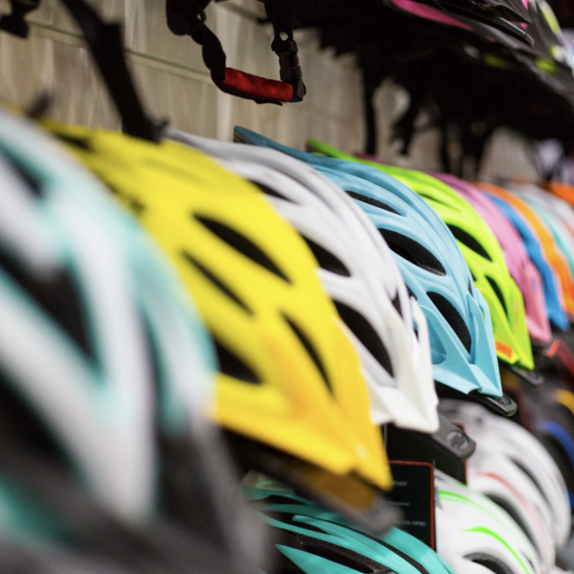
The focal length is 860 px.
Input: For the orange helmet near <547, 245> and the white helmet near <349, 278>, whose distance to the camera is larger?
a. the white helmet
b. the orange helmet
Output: b
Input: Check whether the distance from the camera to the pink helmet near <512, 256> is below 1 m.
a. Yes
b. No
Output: a
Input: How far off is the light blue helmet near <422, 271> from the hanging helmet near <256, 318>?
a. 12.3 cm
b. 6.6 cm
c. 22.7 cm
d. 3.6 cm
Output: c
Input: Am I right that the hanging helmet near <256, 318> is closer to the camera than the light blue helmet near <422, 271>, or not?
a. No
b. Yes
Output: b
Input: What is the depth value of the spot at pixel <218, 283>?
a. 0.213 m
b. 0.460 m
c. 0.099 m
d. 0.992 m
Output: b
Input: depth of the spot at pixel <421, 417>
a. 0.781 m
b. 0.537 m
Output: b
